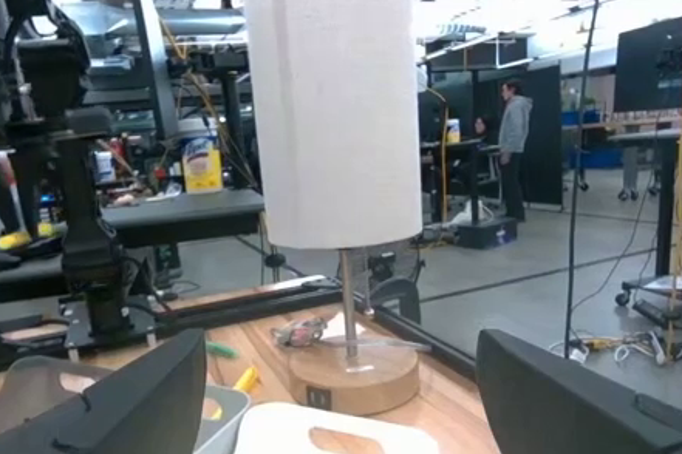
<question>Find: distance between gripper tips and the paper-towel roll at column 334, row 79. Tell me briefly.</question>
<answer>The gap is 0.333 meters.</answer>
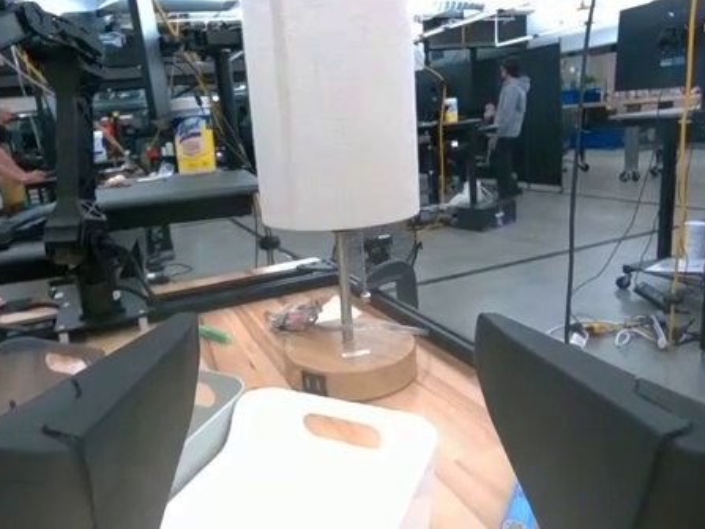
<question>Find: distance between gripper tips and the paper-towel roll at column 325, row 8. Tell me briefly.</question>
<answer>The gap is 0.344 meters.</answer>
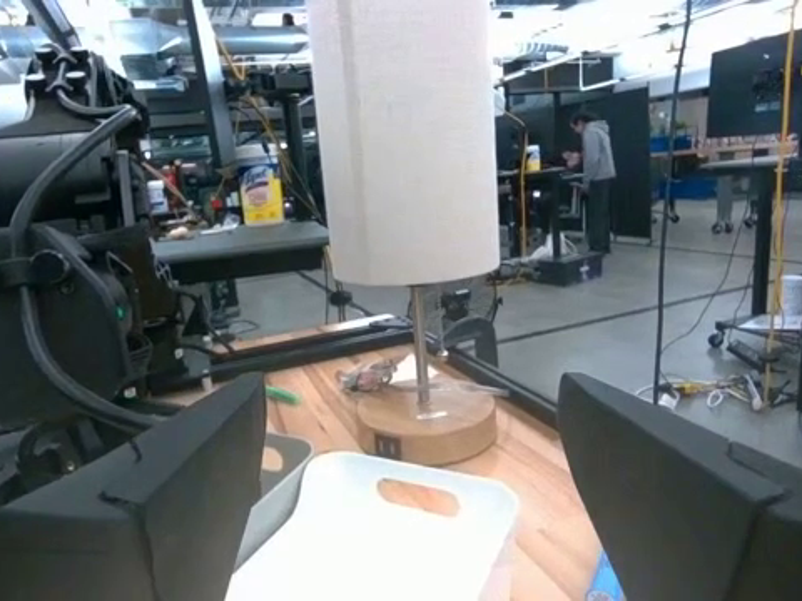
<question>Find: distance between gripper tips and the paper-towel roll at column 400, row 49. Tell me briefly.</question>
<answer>The gap is 0.344 meters.</answer>
